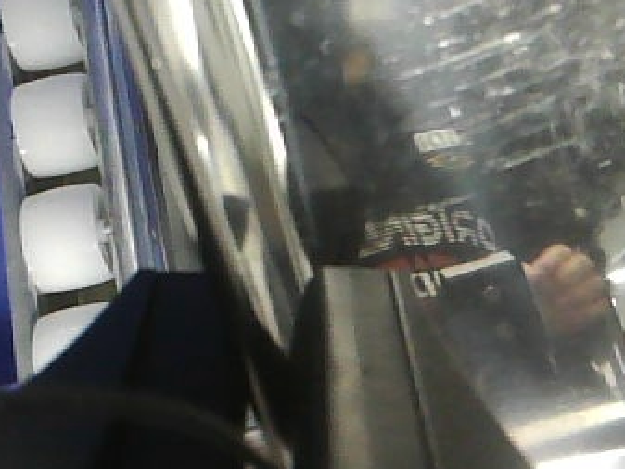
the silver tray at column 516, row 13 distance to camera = 15.4 centimeters
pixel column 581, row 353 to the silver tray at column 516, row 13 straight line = 6.8 centimeters
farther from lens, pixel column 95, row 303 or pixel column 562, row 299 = pixel column 95, row 303
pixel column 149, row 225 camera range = 25.9 centimeters
